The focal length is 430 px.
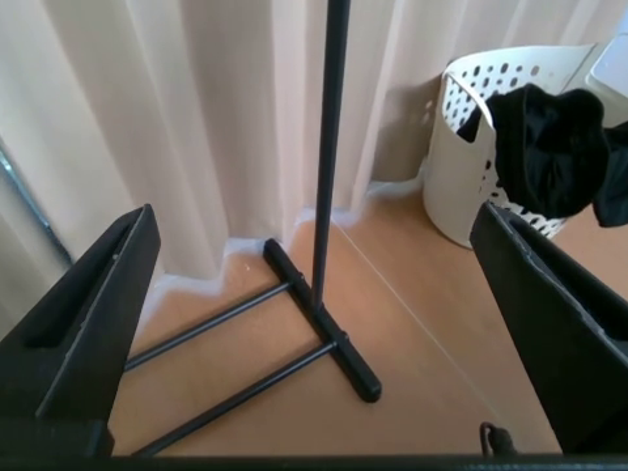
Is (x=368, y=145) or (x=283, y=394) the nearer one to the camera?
(x=283, y=394)

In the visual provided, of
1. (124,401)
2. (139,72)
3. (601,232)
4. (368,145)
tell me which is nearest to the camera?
(139,72)

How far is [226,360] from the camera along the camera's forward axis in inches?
32.36

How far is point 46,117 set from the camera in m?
0.525

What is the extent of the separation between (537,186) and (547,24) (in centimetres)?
50.3

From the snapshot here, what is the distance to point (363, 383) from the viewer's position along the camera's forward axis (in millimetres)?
781

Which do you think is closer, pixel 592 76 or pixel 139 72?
pixel 139 72

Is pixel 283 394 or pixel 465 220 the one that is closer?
pixel 283 394

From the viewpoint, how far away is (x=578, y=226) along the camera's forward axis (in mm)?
1078

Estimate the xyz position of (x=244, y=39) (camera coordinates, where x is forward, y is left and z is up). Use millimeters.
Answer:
(613, 102, 283)

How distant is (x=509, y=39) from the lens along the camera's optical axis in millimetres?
971

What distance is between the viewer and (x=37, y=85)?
0.499 meters

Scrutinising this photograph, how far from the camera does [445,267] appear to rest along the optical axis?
985 millimetres

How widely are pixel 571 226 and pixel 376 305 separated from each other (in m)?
0.546

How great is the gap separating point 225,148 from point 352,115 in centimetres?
25.8

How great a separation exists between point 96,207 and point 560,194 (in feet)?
2.436

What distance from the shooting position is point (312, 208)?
1053mm

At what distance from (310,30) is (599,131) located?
0.491 meters

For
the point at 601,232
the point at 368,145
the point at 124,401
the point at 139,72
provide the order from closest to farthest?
the point at 139,72
the point at 124,401
the point at 368,145
the point at 601,232

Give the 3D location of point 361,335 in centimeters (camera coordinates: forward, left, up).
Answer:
(86.9, -9.5, -20.0)

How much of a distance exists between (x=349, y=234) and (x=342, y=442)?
47.1 centimetres

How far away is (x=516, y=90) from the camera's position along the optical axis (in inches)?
28.47

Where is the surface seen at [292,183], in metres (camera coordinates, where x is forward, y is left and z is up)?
(0.915, 0.047, 0.111)
